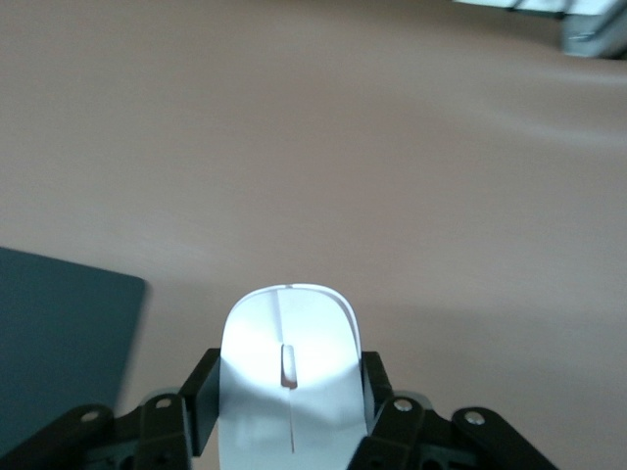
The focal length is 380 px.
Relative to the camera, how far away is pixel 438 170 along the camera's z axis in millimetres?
333

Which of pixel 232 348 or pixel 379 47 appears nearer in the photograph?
pixel 232 348

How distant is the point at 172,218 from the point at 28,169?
145 millimetres

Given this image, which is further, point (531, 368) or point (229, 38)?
point (229, 38)

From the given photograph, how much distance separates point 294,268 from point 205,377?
19.1cm

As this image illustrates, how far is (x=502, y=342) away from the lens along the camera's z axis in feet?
1.02

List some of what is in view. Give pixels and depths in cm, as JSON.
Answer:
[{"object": "white mouse", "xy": [290, 378], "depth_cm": 14.1}]

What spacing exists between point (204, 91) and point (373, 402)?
0.32 meters

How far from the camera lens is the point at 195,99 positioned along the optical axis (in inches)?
13.74

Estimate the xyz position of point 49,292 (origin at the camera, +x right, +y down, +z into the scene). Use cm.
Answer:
(-23.3, 4.6, 32.8)

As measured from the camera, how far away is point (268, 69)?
350 mm

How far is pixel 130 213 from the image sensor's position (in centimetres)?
33.7

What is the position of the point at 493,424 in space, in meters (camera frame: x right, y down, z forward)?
(0.049, 0.052, 0.105)

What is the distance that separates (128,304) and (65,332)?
2.33 inches

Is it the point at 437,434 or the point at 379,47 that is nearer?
the point at 437,434

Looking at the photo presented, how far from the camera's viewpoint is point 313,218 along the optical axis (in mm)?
331

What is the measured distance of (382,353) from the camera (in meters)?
0.31

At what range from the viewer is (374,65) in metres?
0.35
